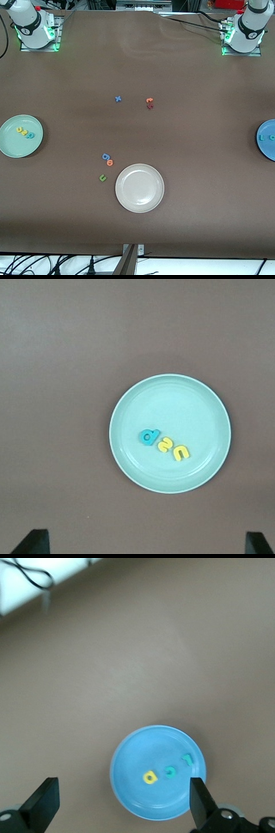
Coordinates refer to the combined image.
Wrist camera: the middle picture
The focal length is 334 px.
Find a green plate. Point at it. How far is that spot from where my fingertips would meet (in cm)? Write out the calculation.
Where the fingertips would meet: at (150, 538), depth ≈ 16.4 cm
Green plate: at (179, 404), depth ≈ 55.5 cm
Ahead = object depth − fingertip depth = 55.5 − 16.4 = 39.1 cm
Right of the fingertips ≈ 2.2 cm
Down from the fingertips ≈ -8.3 cm
Total distance = √(ahead² + right² + down²) = √(39.1² + 2.2² + (-8.3)²) = 40.0 cm
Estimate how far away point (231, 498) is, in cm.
58.1
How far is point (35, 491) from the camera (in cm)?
58.7
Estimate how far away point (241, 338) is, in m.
0.546
